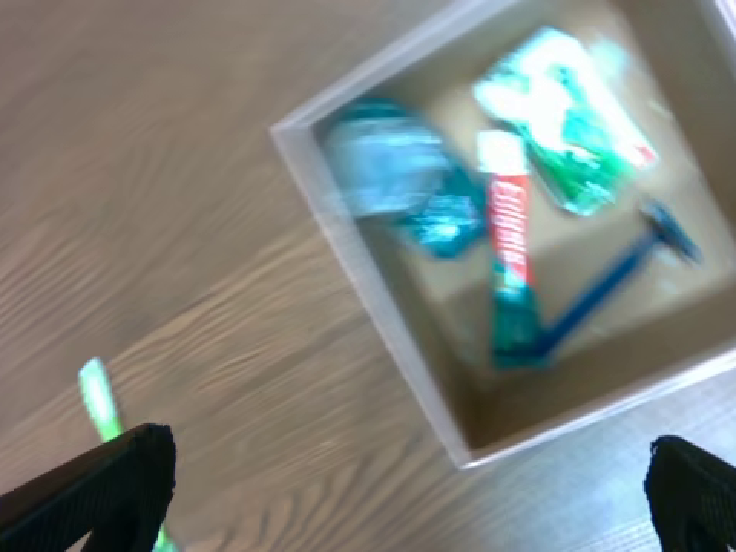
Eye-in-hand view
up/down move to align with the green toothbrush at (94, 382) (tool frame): Down by 18 centimeters
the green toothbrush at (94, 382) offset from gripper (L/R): Left by 25 centimeters
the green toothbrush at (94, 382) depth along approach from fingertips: 25 centimeters
